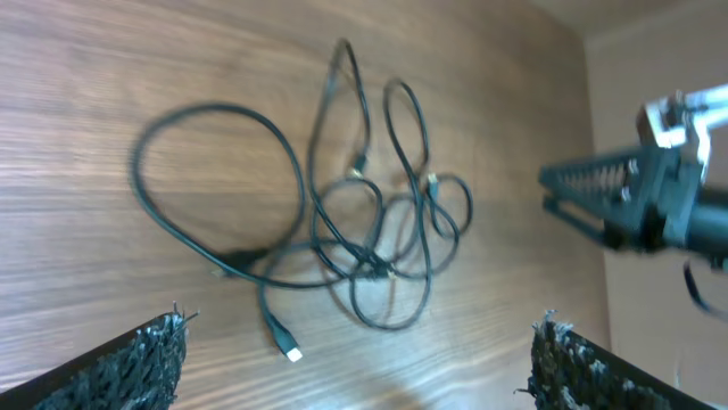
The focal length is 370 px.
In terms of depth, which comes first from the camera: the spot at x=292, y=379 or the spot at x=61, y=169?
[1] the spot at x=61, y=169
[2] the spot at x=292, y=379
1
what depth is the spot at x=127, y=232 at
[1] 14.9 cm
[2] 50.3 cm
[3] 27.4 cm
[4] 92.5 cm
3
Could you estimate how far the spot at x=402, y=302 is from the camera?
[1] 22.6 cm
[2] 43.7 cm
2
which is deeper the spot at x=428, y=242 or the spot at x=305, y=297
[1] the spot at x=428, y=242
[2] the spot at x=305, y=297
1
distance camera the spot at x=121, y=157
[1] 27.5 cm
[2] 13.2 cm
1
Tell me how far it is between the spot at x=292, y=379 and the spot at x=61, y=169.
[1] 25.4 cm
[2] 49.9 cm
1
